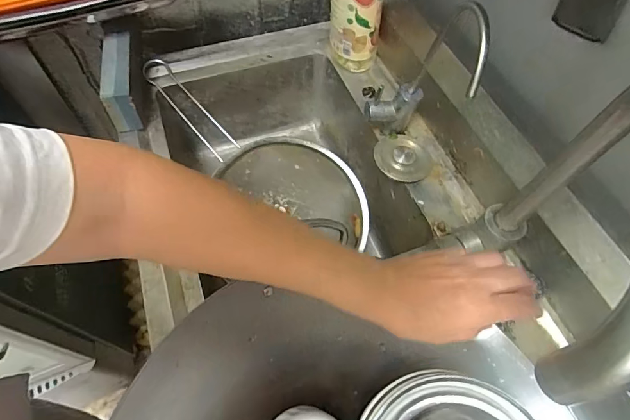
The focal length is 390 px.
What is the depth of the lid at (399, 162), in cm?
59.7
